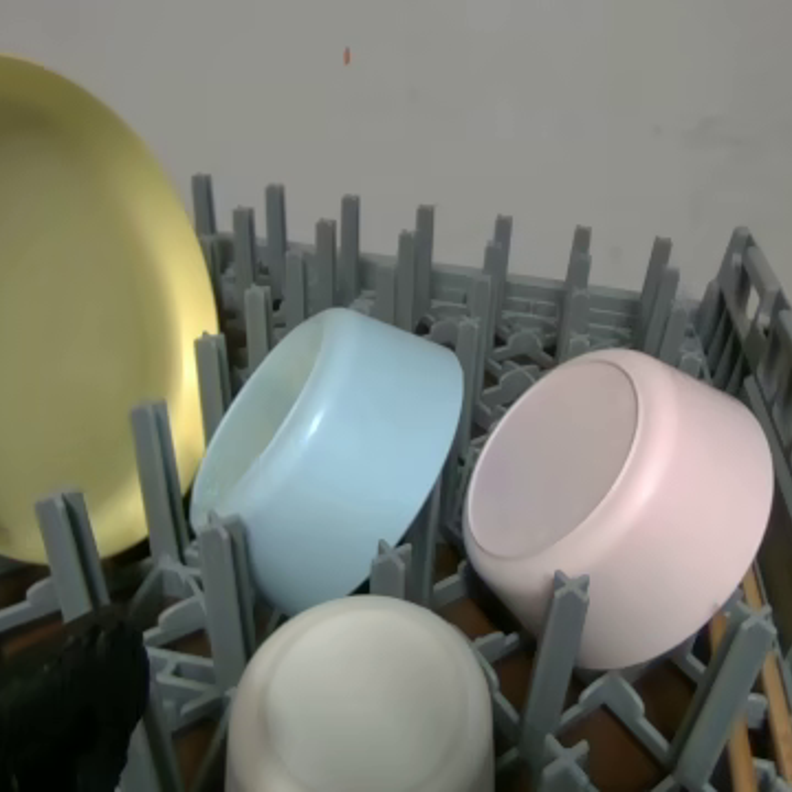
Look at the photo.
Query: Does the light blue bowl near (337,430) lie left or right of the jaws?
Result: Left
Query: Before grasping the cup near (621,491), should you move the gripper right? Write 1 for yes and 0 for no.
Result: 1
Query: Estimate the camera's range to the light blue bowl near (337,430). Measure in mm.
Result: 224 millimeters
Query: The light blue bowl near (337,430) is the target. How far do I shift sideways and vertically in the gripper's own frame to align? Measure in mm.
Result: Left: 41 millimeters / down: 36 millimeters
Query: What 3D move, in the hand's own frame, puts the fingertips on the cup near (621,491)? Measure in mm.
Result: Right: 45 millimeters / down: 48 millimeters / forward: 109 millimeters
